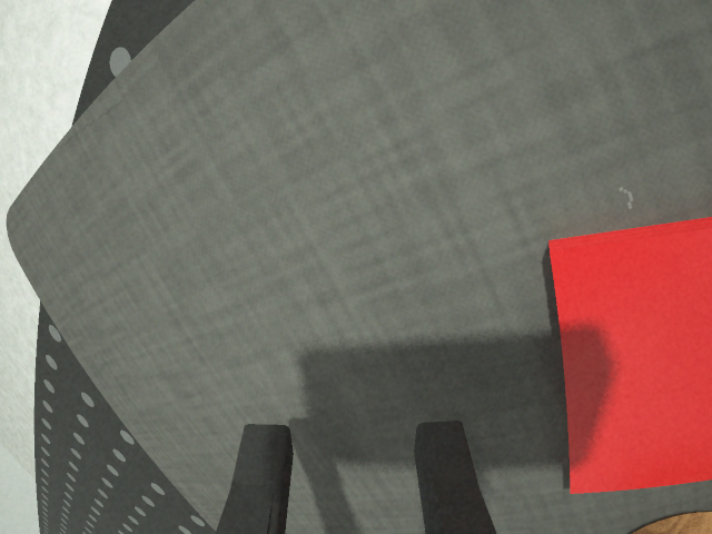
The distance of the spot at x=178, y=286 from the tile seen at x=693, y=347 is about 4.3 inches.
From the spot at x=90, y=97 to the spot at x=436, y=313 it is 3.6 inches.
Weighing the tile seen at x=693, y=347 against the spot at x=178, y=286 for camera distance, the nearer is the tile seen at x=693, y=347.
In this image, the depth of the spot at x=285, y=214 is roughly 3.5 inches.
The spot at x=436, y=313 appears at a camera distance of 3.4 inches.
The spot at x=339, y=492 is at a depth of 4.9 inches.
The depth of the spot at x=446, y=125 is 2.8 inches.
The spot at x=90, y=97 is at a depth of 3.7 inches.
